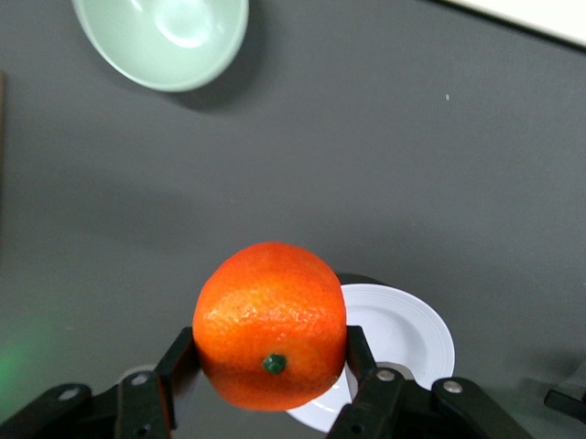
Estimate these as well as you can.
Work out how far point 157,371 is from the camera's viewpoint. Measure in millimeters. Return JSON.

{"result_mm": 120}

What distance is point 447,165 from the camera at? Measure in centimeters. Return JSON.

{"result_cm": 35.9}

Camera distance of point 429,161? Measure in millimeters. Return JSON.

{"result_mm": 359}

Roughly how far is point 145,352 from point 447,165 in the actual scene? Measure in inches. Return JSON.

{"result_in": 16.7}

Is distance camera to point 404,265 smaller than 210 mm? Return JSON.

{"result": false}

